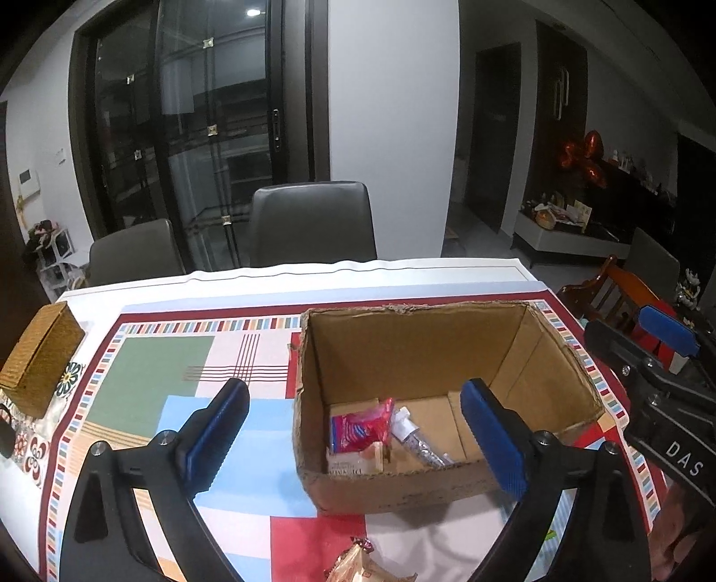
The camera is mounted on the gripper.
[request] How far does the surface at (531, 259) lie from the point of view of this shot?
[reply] ~203.0 centimetres
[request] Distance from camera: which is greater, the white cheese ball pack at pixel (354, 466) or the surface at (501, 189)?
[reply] The surface at (501, 189)
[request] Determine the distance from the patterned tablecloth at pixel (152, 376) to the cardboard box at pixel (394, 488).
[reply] ~40.2 centimetres
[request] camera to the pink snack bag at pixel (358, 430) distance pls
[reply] ~26.6 centimetres
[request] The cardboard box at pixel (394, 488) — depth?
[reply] ~14.2 centimetres
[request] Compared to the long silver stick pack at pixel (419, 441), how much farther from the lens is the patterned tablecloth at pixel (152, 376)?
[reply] ~7.4 centimetres
